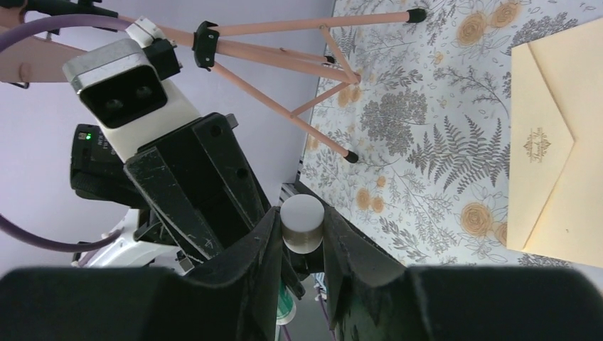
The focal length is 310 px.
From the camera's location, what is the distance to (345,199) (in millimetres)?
606

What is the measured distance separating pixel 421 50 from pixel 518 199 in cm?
25.6

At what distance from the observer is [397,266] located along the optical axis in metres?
0.076

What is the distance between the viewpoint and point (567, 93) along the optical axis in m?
0.289

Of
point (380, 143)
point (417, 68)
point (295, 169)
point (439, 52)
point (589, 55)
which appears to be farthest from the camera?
point (295, 169)

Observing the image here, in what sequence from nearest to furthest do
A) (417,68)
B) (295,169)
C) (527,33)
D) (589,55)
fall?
(589,55), (527,33), (417,68), (295,169)

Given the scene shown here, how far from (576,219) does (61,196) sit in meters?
0.859

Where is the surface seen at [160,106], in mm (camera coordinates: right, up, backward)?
(-95, 44, -201)

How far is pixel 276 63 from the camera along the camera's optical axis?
488 millimetres

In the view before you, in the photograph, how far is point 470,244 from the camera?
0.369m

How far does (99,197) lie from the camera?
272 mm

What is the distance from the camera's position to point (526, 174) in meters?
0.316

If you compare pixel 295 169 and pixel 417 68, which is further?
pixel 295 169

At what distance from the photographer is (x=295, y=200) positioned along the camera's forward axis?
5.46 inches

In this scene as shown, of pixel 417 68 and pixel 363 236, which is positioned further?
pixel 363 236

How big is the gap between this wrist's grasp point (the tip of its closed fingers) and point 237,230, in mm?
83

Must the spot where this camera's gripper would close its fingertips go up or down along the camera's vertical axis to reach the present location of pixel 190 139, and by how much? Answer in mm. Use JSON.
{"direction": "up", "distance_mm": 41}

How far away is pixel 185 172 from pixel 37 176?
635 mm

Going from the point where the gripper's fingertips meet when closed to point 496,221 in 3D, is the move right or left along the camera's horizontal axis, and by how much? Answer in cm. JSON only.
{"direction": "right", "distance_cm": 21.7}

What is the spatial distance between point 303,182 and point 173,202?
0.597 meters

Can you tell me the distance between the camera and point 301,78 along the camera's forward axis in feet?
2.605

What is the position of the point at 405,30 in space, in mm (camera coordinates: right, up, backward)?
(162, 229, -489)

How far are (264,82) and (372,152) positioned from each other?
0.360 meters

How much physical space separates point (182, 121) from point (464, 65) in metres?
0.355

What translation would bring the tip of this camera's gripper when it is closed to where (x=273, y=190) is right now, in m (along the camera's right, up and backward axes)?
(-0.087, -0.028, -0.729)

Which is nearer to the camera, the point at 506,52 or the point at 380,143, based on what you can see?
the point at 506,52

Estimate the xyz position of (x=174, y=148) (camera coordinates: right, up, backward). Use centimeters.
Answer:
(-8.3, 1.6, -19.6)
